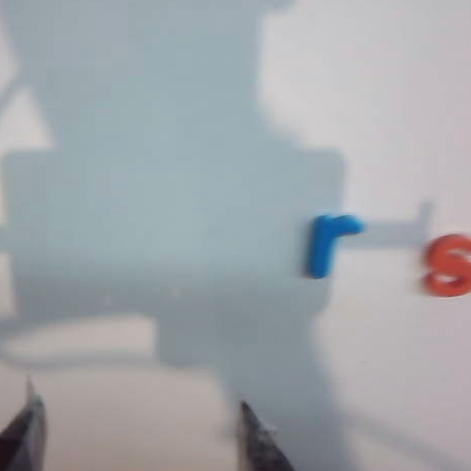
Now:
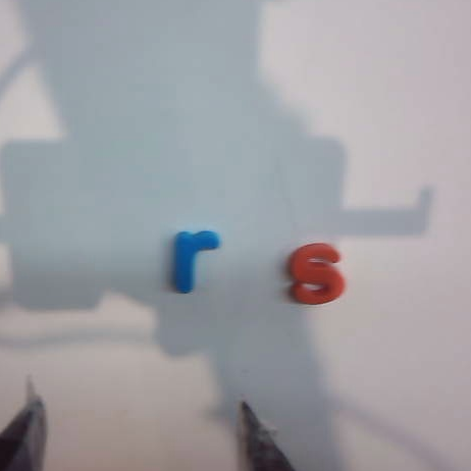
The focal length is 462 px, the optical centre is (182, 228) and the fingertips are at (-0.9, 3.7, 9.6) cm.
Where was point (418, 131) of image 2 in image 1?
out of view
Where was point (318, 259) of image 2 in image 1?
[456, 250]
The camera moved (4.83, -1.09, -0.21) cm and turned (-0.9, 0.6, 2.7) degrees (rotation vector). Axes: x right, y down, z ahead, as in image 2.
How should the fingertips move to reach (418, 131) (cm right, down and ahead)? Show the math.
In image 1: out of view, so can't triangulate
Estimated depth: about 16.6 cm
Right of the camera = (x - centre x) * depth / focal length = (418 - 182) * 16.6 / 462 = 8.5 cm
Down from the camera = (y - centre y) * depth / focal length = (131 - 228) * 16.6 / 462 = -3.5 cm
Offset = (right, down, depth) - fingertips = (8.5, -3.5, 16.6) - (-0.9, 3.7, 9.6) = (9.4, -7.2, 7.0) cm
Between the fingers? no
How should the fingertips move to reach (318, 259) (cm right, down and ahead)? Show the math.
In image 1: (456, 250)
Lens distortion: small
Without the rotation = (456, 250) rotated by (0.9, -0.6, -2.7) degrees = (450, 230)
Parallax in x = 450 - 318 = 132 px
Pixels from centre = 450 - 182 = 268 px
Depth = (focal length * move right - pixels from centre * move ahead) / parallax = (462 * 4.83 - 268 * (-0.21)) / 132 = (2231.46 - (-56.28)) / 132 = 2287.74 / 132 = 17.3 cm
Right of the camera = (x - centre x) * depth / focal length = (318 - 182) * 17.3 / 462 = 5.1 cm
Down from the camera = (y - centre y) * depth / focal length = (259 - 228) * 17.3 / 462 = 1.2 cm
Offset = (right, down, depth) - fingertips = (5.1, 1.2, 17.3) - (-0.9, 3.7, 9.6) = (6.0, -2.5, 7.7) cm
Between the fingers? no
